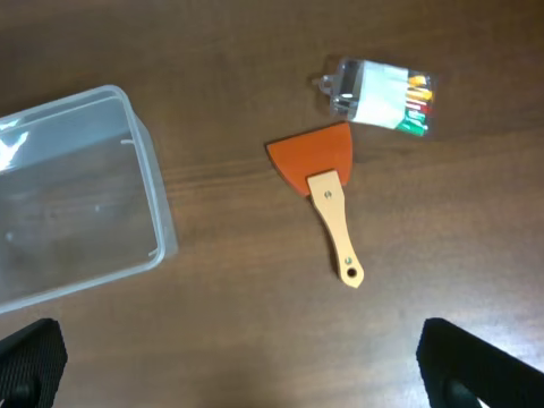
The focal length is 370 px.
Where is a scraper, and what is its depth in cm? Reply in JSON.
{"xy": [331, 204], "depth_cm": 41.1}
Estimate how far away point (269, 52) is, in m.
0.456
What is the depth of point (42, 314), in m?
0.442
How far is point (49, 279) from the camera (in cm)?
44.6
